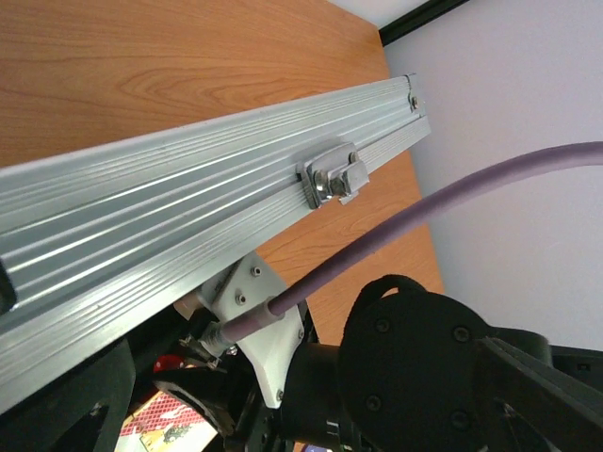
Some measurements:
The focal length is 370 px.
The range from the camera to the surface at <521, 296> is 75.8 centimetres.
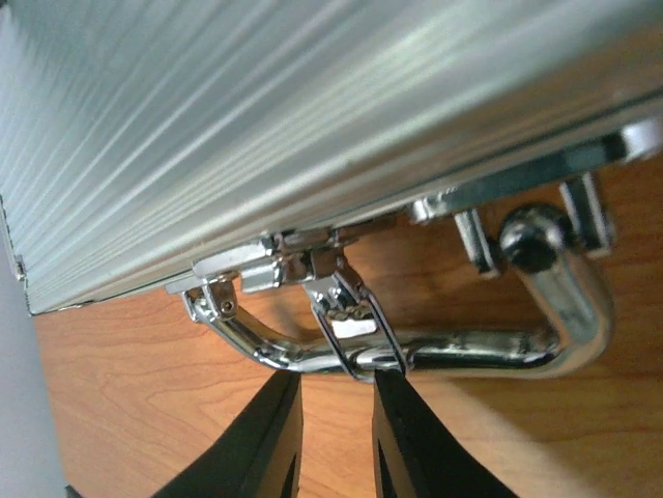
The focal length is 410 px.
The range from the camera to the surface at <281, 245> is 7.0 centimetres.
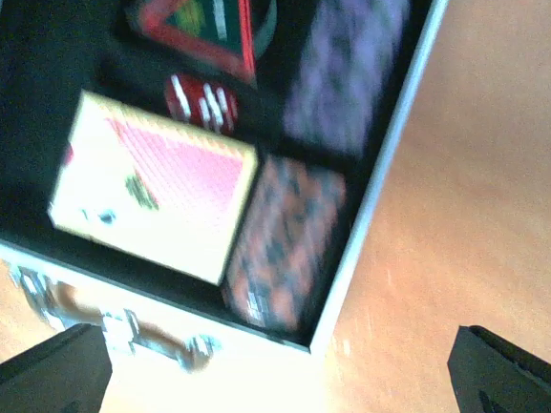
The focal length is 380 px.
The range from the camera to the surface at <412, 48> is 16.5 centimetres.
